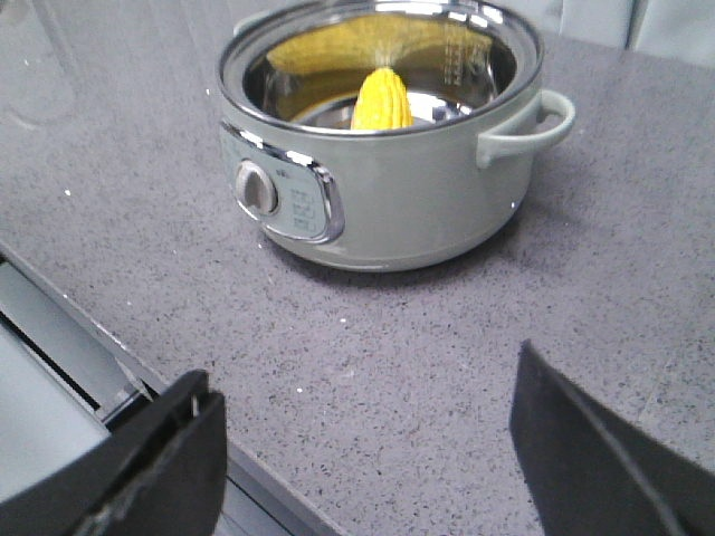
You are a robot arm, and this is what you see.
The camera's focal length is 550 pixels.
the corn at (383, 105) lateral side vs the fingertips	Right
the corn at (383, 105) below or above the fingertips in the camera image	Above
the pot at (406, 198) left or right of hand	Right
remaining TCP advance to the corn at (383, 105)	0.358 metres
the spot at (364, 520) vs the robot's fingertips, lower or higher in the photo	Lower
